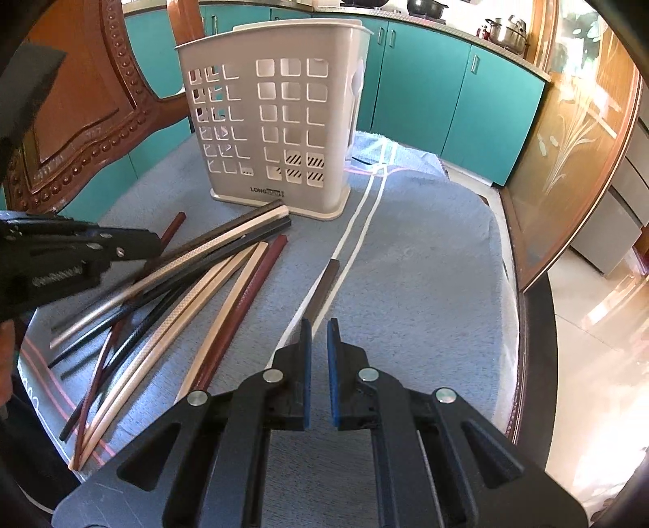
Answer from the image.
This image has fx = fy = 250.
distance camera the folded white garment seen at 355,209 Not in frame
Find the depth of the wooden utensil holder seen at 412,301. Not in view
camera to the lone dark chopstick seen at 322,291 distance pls 16.5 cm
